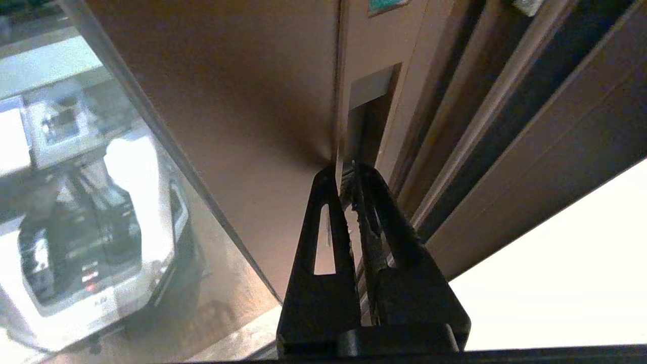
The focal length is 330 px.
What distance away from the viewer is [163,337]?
0.91m

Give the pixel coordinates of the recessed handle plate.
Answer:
(368, 108)

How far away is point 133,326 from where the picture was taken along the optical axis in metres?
0.84

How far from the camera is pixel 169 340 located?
36.43 inches

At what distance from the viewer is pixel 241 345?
0.98 meters

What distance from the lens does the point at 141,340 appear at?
2.877 ft
